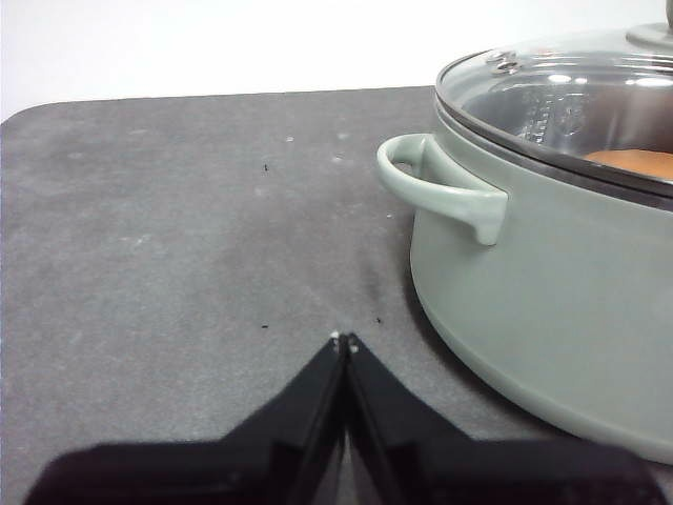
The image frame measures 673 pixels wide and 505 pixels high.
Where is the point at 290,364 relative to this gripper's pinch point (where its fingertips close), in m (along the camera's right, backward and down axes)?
(-0.031, -0.141, 0.037)

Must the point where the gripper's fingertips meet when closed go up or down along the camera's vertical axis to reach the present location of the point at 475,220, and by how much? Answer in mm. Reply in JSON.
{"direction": "up", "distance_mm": 40}

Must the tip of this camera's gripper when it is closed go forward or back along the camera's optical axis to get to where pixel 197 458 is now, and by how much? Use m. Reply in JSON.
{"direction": "back", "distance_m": 0.078}

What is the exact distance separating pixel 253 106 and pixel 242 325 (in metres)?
0.44

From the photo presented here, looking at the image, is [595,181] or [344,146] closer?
[595,181]

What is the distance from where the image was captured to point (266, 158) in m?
0.52

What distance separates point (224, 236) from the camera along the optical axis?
1.264ft

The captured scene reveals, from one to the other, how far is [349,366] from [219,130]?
52.8 centimetres

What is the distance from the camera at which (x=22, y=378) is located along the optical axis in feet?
0.87

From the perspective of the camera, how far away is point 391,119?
619mm

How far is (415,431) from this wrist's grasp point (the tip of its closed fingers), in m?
0.05

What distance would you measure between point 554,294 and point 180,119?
55.4cm

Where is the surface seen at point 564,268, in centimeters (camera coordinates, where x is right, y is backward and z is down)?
(8.3, -18.2, 0.6)

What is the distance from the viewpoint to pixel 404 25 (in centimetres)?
69.0

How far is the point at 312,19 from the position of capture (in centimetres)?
66.9

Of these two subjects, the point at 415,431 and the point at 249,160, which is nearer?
the point at 415,431

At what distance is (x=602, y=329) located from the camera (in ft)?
0.59

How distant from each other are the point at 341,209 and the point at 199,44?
0.41 m

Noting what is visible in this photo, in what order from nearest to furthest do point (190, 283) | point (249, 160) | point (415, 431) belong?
point (415, 431) < point (190, 283) < point (249, 160)

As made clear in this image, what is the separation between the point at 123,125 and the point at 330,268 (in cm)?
39.9

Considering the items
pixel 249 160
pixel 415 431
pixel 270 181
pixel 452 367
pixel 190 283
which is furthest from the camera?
pixel 249 160

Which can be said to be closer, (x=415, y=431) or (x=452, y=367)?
(x=415, y=431)

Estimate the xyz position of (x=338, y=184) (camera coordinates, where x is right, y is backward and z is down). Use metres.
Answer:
(-0.006, -0.465, -0.067)

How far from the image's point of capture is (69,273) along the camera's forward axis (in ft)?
1.13

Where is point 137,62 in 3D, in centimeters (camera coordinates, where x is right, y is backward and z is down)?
(-28.9, -67.0, -26.6)

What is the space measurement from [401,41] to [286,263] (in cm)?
48.7

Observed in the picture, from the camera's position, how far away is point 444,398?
10.03 inches
